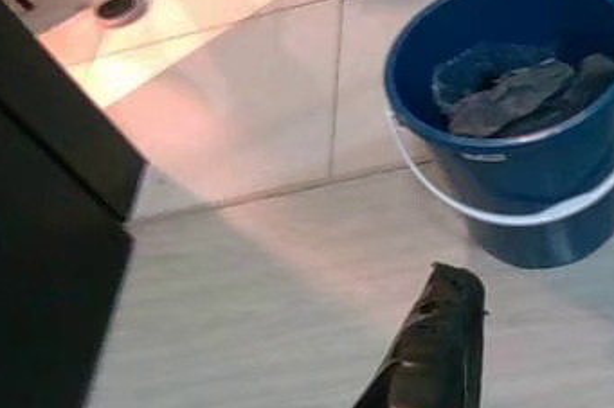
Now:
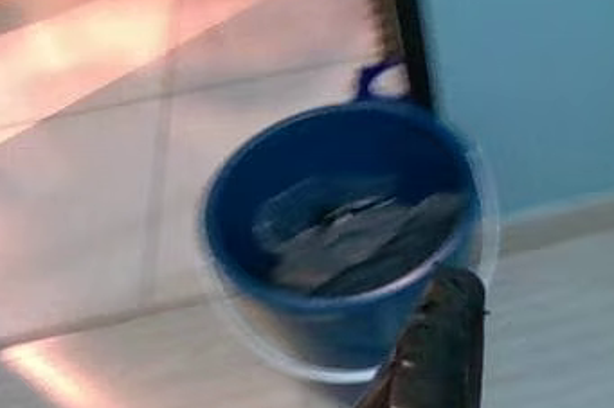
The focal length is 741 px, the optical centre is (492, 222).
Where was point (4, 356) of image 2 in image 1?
[221, 215]
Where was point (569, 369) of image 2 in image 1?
out of view
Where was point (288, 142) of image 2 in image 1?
[460, 12]
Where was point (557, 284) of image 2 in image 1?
out of view
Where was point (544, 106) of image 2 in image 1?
out of view
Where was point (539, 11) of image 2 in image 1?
out of view
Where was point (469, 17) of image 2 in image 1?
out of view
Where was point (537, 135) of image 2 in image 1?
out of view
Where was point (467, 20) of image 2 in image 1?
out of view
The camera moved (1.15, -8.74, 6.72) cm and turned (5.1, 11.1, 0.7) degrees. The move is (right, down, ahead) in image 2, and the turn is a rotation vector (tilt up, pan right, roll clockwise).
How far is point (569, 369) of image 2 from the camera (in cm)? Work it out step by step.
Same point in image 1: out of view, so can't triangulate
Depth by eye ≈ 92.4 cm
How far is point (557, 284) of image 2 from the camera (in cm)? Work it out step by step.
Same point in image 1: out of view, so can't triangulate
Depth by eye ≈ 100.8 cm
